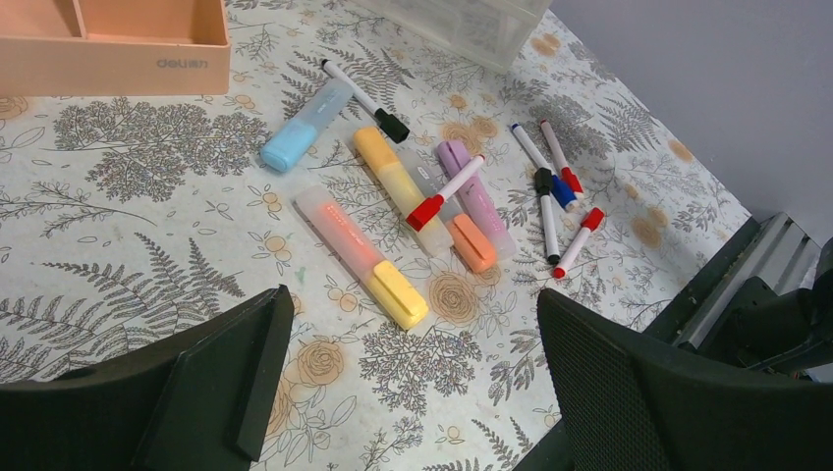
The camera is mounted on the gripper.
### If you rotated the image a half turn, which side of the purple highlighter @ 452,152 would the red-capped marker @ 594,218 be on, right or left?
left

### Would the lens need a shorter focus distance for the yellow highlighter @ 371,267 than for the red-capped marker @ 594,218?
yes

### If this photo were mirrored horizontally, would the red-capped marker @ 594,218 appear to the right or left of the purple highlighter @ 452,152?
left

